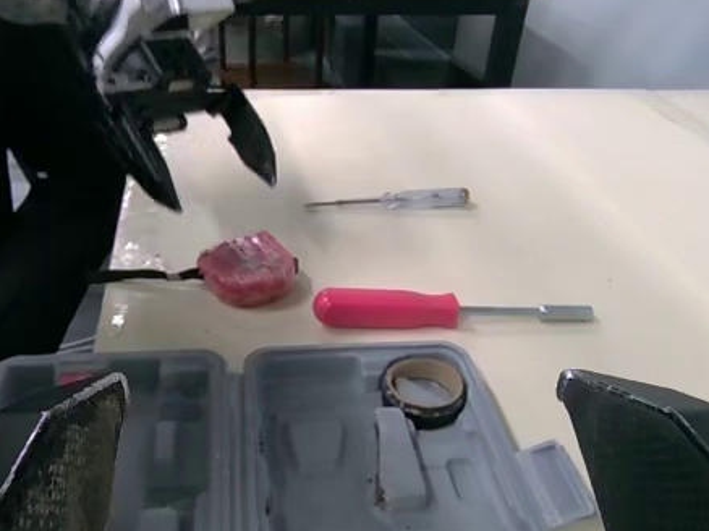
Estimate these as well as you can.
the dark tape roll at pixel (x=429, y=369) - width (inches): 1.6
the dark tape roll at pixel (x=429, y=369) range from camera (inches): 13.1
